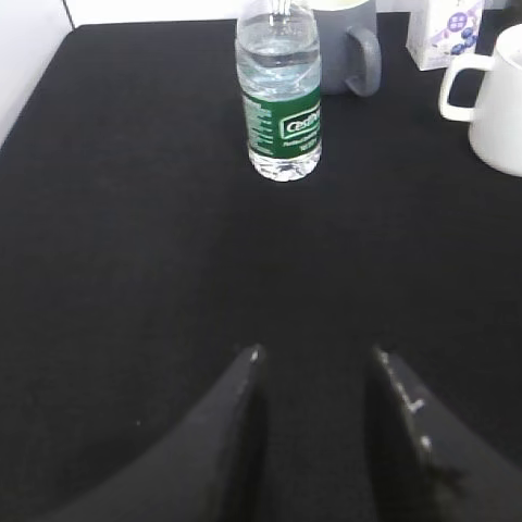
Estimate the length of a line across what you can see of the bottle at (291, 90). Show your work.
Real span ≈ 5.4 cm
Edge pixels: (243, 90), (319, 90)
Span in pixels = 319 − 243 = 76 px
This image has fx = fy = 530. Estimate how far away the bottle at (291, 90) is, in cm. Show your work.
Depth = focal length × real span ÷ span in pixels = 530 × 5.4 ÷ 76 = 37.7 cm
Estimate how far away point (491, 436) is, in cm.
28.9
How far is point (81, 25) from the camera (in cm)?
60.8
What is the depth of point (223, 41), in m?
0.578
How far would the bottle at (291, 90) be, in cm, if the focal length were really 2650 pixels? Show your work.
Depth = focal length × real span ÷ span in pixels = 2650 × 5.4 ÷ 76 = 188.3 cm
